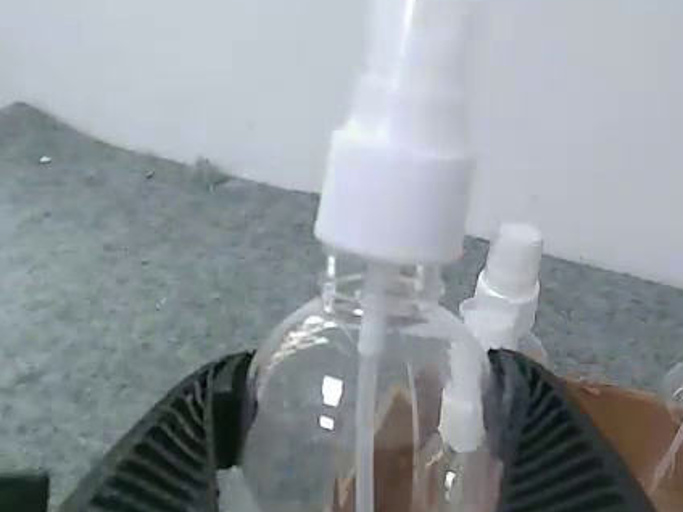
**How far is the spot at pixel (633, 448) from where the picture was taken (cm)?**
31.5

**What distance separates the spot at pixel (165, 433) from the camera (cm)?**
10.0

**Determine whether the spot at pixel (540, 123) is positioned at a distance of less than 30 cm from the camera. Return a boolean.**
False

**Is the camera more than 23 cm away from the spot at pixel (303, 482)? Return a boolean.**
False

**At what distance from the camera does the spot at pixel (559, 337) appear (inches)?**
16.0

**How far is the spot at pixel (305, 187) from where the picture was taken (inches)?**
21.8

